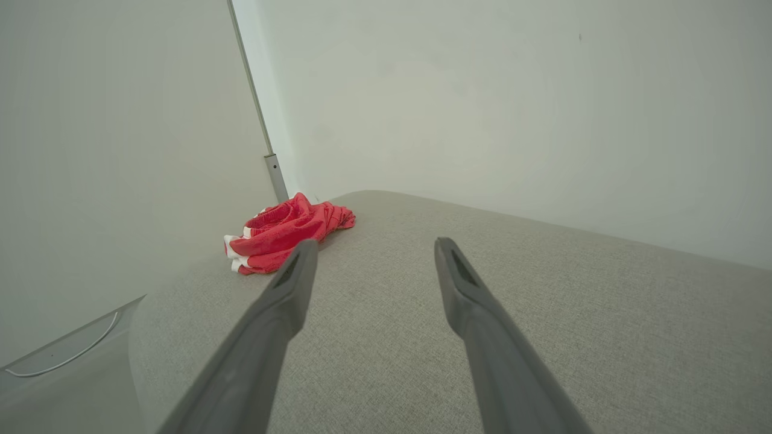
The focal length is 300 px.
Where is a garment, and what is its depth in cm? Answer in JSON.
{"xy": [272, 237], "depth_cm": 38.0}
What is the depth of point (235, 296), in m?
0.367
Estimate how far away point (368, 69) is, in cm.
74.0
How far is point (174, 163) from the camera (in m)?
0.920
